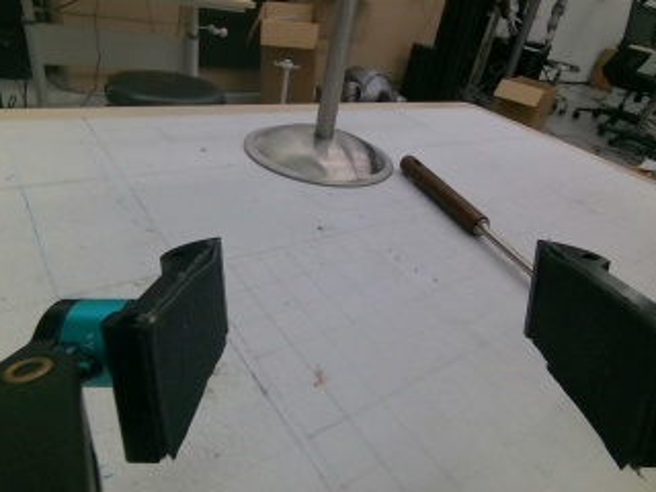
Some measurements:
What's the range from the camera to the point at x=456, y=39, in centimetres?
245.6 centimetres
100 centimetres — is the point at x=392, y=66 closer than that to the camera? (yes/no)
no
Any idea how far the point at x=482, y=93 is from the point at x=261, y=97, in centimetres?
200.0 centimetres
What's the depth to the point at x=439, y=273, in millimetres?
303 millimetres
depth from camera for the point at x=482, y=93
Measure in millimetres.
3522 millimetres
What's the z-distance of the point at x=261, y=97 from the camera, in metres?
2.388 metres
